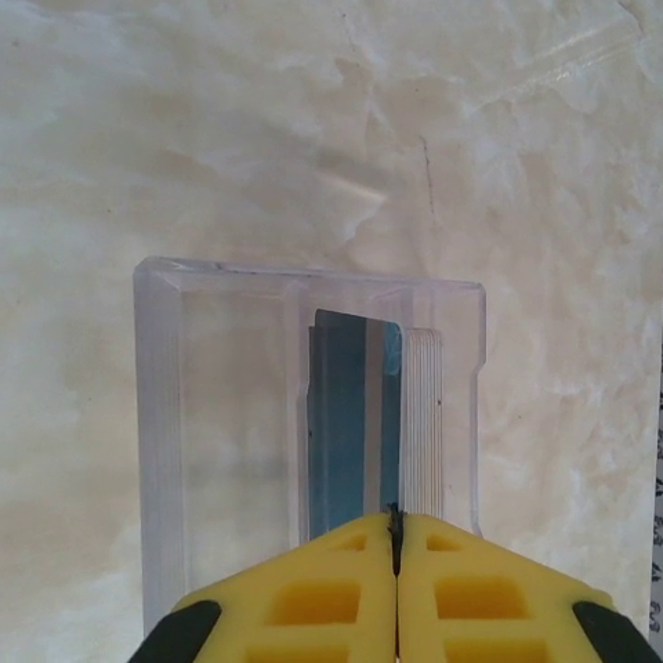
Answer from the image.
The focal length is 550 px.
Gripper fingertips to the card holder at (214, 415), straight line: more than 5 centimetres? Answer in JSON. Answer: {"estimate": true}
Across the image, toward the card holder at (214, 415), which way does the blue card at (348, 415) need to go? Left or right? Answer in JSON. Answer: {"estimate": "left"}
